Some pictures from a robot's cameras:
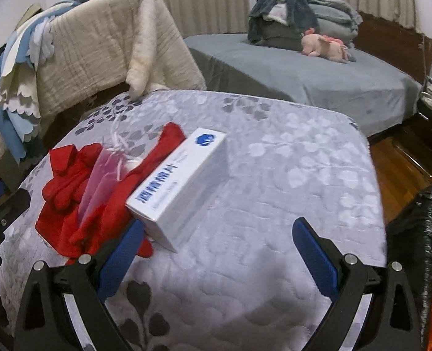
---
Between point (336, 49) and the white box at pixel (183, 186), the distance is 116.8cm.
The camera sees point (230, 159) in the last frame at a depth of 22.4cm.
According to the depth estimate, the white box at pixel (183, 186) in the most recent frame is 13.2cm from the camera.
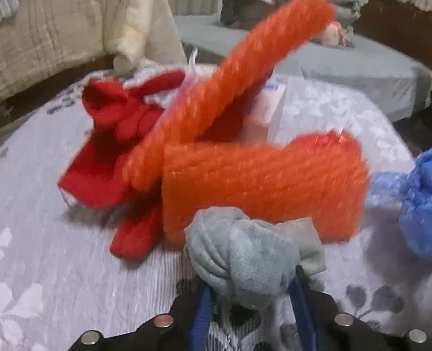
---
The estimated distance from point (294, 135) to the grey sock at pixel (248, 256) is 20.5cm.
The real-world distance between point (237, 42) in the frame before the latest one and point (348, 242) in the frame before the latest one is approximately 151.4cm.
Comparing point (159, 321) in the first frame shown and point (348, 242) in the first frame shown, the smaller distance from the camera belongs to point (159, 321) in the first frame shown.
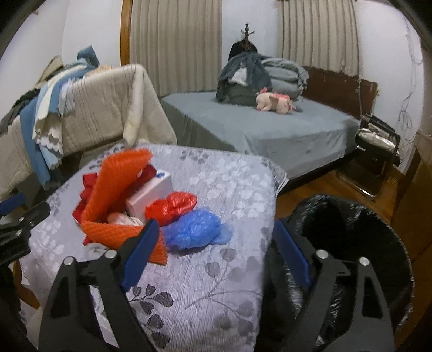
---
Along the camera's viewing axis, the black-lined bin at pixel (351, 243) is 25.8cm out.
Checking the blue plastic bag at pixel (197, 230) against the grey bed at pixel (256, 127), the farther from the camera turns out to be the grey bed.
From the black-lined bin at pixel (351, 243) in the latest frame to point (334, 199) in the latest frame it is 12.9cm.
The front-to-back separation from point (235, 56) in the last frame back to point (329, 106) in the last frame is 54.3cm.
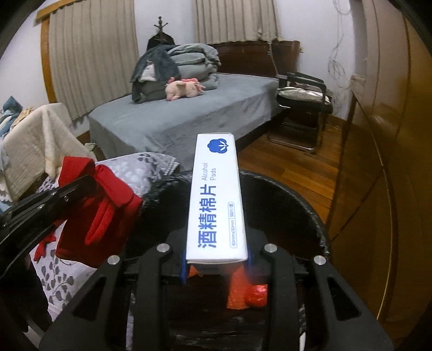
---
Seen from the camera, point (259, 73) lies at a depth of 192.8cm.
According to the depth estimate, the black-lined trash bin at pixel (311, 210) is 25.3cm from the camera.
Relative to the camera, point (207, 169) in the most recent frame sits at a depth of 11.0cm.
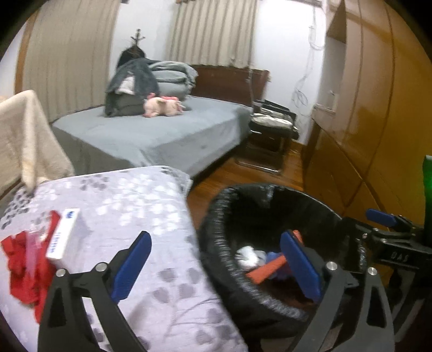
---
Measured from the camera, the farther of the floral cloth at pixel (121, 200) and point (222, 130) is point (222, 130).
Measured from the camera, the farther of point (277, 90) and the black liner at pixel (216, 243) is point (277, 90).
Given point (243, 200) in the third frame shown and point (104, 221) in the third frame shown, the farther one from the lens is point (243, 200) in the third frame shown.
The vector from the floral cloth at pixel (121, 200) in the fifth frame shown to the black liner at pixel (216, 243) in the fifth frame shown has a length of 22.2cm.
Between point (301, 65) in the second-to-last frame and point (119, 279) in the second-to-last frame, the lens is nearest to point (119, 279) in the second-to-last frame.
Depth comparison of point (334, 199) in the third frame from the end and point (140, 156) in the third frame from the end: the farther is point (334, 199) in the third frame from the end.
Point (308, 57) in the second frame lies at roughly 73.9cm from the camera.
